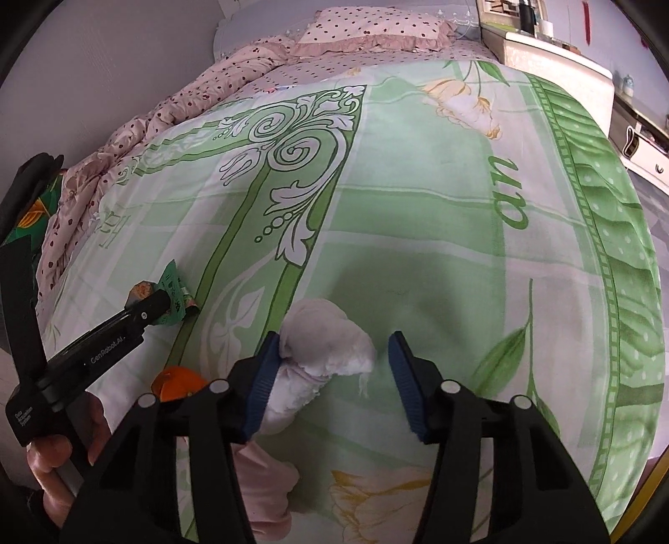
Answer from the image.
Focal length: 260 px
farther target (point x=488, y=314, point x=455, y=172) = point x=455, y=172
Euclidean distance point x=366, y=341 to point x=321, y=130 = 0.234 m
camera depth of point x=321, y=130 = 0.253 m
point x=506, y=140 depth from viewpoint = 0.169 m
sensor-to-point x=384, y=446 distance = 0.101 m
